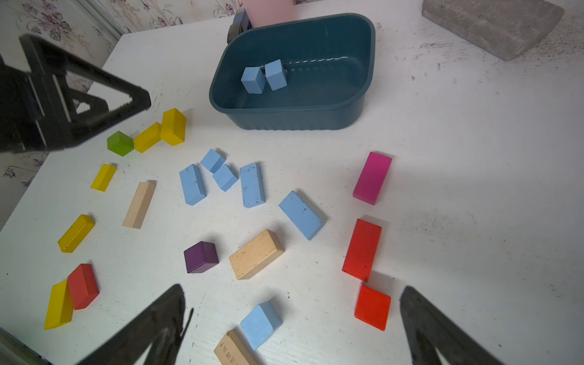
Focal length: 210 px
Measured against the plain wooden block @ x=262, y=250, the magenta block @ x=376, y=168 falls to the right in the image.
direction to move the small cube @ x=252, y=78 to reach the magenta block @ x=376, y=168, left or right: right
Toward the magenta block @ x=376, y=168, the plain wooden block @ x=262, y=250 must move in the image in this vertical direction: up.
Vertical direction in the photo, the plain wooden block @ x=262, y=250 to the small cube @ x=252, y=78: up.
